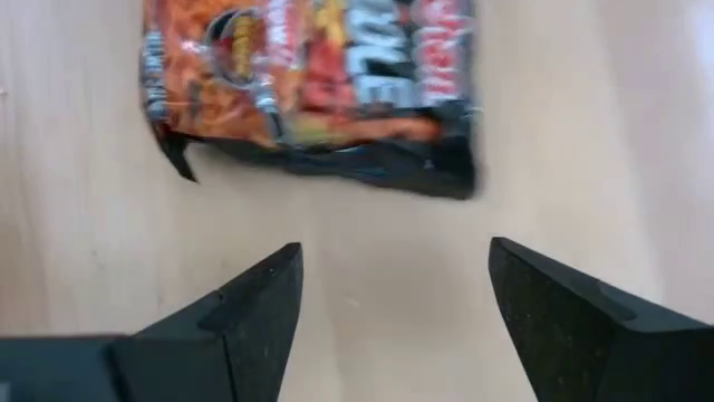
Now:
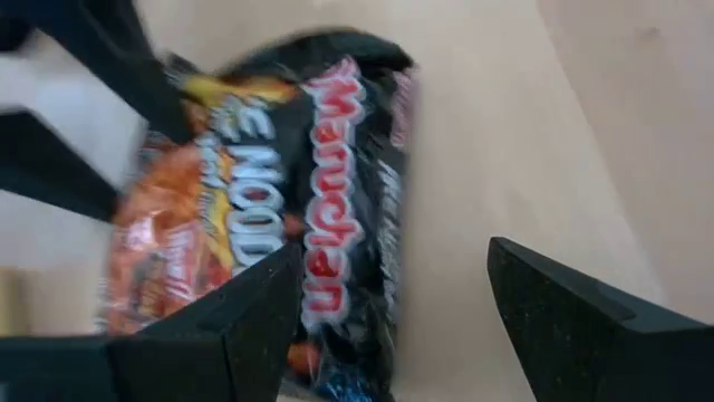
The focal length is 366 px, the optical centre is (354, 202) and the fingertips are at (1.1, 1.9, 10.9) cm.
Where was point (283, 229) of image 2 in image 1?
[398, 18]
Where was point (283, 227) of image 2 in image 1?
[398, 16]
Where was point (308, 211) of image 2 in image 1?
[420, 5]
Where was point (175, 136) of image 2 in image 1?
out of view
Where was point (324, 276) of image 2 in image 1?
[436, 65]
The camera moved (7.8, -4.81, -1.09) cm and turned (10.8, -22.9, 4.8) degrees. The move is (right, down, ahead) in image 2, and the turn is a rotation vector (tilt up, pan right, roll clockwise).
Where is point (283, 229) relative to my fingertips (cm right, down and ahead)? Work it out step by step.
In image 1: (398, 18)
Lens distortion: small
With the camera's turn undone = (398, 18) rotated by (-10.8, 22.9, -4.8) degrees = (538, 72)
Parallax in x = 538 - 283 = 255 px
Pixels from centre = 538 - 354 = 184 px
Depth = (focal length * move right - pixels from centre * move ahead) / parallax = (366 * 7.8 - 184 * (-1.09)) / 255 = (2854.8 - (-200.56)) / 255 = 3055.36 / 255 = 12.0 cm
Right of the camera = (x - centre x) * depth / focal length = (283 - 354) * 12.0 / 366 = -2.3 cm
Down from the camera = (y - centre y) * depth / focal length = (229 - 202) * 12.0 / 366 = 0.9 cm
From the fingertips = (right, down, depth) - fingertips = (-2.3, 0.9, 12.0) - (1.1, 1.9, 10.9) = (-3.4, -1.0, 1.1) cm
Between the fingers? maybe
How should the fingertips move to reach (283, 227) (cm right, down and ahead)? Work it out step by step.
In image 1: (398, 16)
Lens distortion: small
With the camera's turn undone = (398, 16) rotated by (-10.8, 22.9, -4.8) degrees = (538, 70)
Parallax in x = 538 - 283 = 255 px
Pixels from centre = 538 - 354 = 184 px
Depth = (focal length * move right - pixels from centre * move ahead) / parallax = (366 * 7.8 - 184 * (-1.09)) / 255 = (2854.8 - (-200.56)) / 255 = 3055.36 / 255 = 12.0 cm
Right of the camera = (x - centre x) * depth / focal length = (283 - 354) * 12.0 / 366 = -2.3 cm
Down from the camera = (y - centre y) * depth / focal length = (227 - 202) * 12.0 / 366 = 0.8 cm
From the fingertips = (right, down, depth) - fingertips = (-2.3, 0.8, 12.0) - (1.1, 1.9, 10.9) = (-3.4, -1.1, 1.1) cm
Between the fingers? maybe
